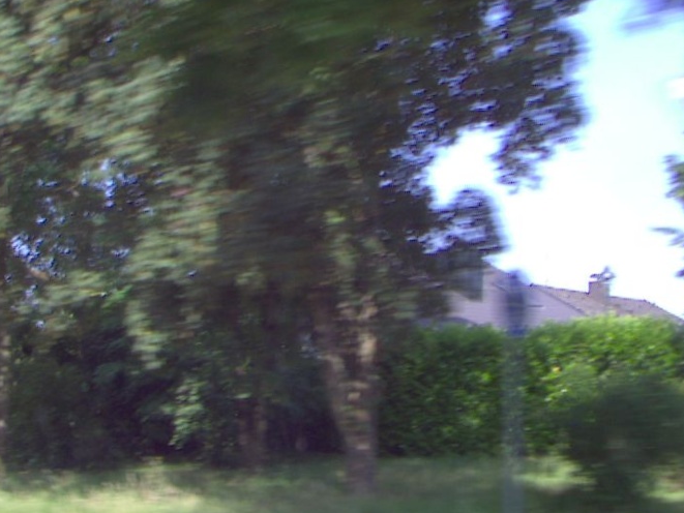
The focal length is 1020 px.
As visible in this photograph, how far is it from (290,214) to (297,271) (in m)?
0.47

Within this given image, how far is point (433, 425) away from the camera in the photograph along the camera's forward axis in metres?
24.6

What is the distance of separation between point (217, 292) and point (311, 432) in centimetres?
1629

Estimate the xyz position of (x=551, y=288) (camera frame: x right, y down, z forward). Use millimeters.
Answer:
(10132, 1633, 52465)

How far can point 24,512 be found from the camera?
1267 cm

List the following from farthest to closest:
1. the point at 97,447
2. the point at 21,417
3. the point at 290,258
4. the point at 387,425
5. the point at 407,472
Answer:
the point at 387,425
the point at 97,447
the point at 21,417
the point at 407,472
the point at 290,258

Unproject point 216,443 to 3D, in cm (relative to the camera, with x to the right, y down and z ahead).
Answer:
(-282, 402, 2245)

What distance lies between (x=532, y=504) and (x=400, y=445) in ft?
34.5

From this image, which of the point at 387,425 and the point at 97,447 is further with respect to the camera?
the point at 387,425

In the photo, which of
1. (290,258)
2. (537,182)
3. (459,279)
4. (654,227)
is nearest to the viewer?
(290,258)

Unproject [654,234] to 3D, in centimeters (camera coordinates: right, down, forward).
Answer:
(425, -23, 1503)

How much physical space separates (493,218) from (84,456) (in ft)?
50.5

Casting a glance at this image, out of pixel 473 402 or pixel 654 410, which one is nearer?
pixel 654 410

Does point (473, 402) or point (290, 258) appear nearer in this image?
point (290, 258)

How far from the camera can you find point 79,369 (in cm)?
2642

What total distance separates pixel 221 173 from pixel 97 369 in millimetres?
17213

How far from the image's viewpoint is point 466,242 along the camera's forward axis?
9339mm

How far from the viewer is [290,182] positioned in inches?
363

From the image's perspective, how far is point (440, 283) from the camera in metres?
9.48

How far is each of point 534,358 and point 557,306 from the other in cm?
1615

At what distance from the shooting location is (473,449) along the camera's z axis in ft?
82.3

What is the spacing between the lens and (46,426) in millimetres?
21756

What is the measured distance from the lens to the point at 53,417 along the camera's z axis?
847 inches
